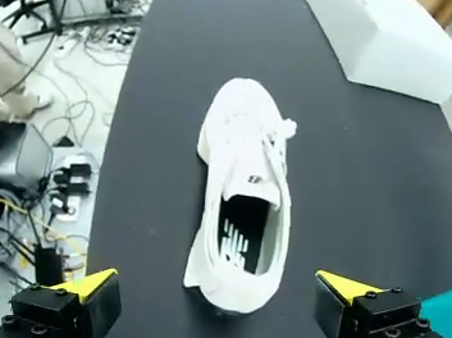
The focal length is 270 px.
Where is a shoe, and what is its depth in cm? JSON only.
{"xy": [237, 255], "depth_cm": 26.4}
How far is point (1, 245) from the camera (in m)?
0.79
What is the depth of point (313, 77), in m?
0.44
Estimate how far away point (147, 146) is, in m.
0.35
